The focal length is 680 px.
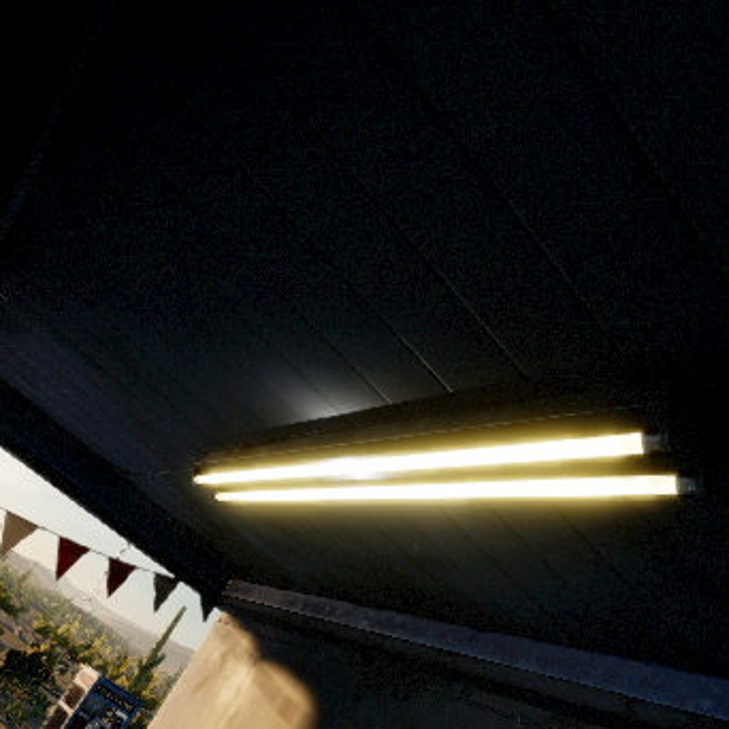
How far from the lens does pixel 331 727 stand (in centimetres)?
466

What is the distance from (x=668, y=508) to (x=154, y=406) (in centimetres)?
285

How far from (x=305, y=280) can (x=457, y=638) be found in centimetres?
288

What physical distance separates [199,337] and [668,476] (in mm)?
1976

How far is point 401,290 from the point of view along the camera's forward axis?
2.10 m

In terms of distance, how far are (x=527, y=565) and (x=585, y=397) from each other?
4.72ft

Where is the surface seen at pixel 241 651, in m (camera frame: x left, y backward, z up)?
(1.16, -6.16, -2.71)

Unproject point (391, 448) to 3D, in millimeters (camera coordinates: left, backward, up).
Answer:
(-98, -2641, -335)

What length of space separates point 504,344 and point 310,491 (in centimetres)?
152

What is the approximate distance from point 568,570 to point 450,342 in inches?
54.8

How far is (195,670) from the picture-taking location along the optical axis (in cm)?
649

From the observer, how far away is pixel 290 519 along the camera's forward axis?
4.36 metres

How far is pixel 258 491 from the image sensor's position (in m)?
3.68

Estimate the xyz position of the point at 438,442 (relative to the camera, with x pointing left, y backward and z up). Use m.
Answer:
(-0.26, -2.43, -0.28)

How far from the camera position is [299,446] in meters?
3.15

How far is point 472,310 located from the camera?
201 centimetres

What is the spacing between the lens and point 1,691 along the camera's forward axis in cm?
2207

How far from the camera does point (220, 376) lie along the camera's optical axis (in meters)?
3.21
